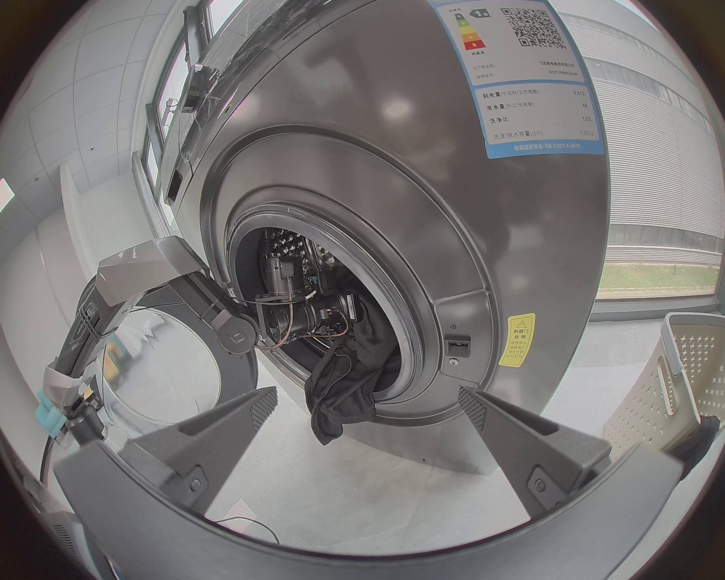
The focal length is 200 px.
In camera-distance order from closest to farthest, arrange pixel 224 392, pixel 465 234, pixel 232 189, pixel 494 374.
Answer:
pixel 465 234 < pixel 494 374 < pixel 232 189 < pixel 224 392

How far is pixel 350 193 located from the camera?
12.8 cm

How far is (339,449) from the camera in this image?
1.562ft

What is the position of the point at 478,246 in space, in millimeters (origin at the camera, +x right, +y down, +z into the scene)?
(66, -25, 101)

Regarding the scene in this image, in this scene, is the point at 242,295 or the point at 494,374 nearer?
the point at 494,374

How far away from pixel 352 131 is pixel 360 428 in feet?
1.681

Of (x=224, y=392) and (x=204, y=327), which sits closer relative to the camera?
(x=204, y=327)

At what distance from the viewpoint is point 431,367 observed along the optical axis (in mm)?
185

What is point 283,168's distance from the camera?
139 millimetres

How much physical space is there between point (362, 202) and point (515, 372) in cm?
18.1

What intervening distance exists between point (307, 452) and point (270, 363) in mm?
338

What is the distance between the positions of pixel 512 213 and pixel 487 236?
19mm

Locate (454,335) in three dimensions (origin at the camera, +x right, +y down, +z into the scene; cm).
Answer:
(7.5, 3.8, 15.1)

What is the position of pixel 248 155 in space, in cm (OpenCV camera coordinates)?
(-10.7, -12.5, 14.4)

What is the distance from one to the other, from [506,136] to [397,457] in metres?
0.632

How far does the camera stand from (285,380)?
445mm

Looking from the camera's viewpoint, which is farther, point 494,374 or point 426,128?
point 494,374

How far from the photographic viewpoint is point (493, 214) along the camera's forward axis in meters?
0.088

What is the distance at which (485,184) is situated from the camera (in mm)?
82

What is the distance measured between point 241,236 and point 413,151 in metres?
0.214

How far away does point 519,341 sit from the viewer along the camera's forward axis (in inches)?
4.56

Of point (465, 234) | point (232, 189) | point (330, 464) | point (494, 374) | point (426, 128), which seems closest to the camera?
point (426, 128)

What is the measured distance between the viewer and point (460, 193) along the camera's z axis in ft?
0.299
